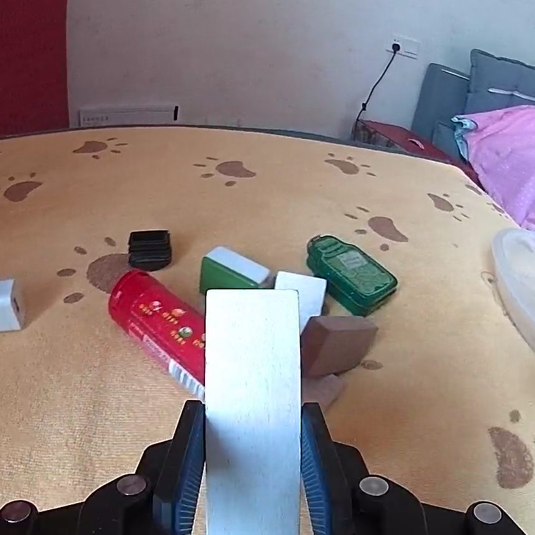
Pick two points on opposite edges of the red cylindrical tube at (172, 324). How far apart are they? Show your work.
Physical size ≈ 3.3 cm
Edge pixels: (147, 353), (189, 306)
Size in pixels = √((189 - 147)² + (353 - 306)²) = 63 px
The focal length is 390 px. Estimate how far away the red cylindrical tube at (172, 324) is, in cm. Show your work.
Depth = focal length × physical size / size in pixels = 390 × 3.3 / 63 = 20.4 cm
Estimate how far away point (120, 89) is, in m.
1.300
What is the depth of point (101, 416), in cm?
17.8
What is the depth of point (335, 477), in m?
0.081
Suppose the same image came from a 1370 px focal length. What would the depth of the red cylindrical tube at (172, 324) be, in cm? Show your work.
Depth = focal length × physical size / size in pixels = 1370 × 3.3 / 63 = 71.8 cm
